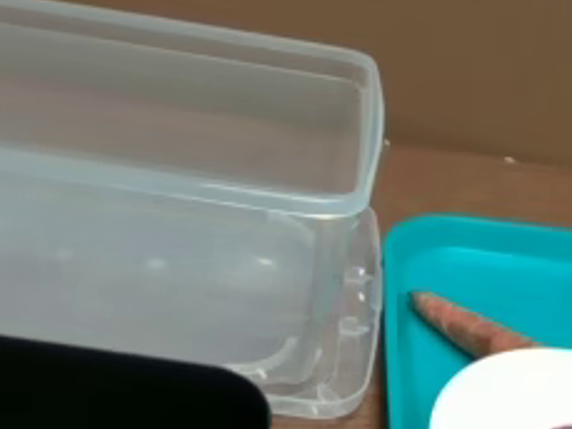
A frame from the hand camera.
Query: Estimate the camera's range to the point at column 146, row 1. Report lengths in inches. Round it.
Result: 23
Query: Estimate the camera's range to the point at column 96, row 170. Report lengths in inches. Round it.
Result: 12
Query: Estimate the camera's range to the point at column 178, row 11. Report lengths in inches. Round it.
Result: 23
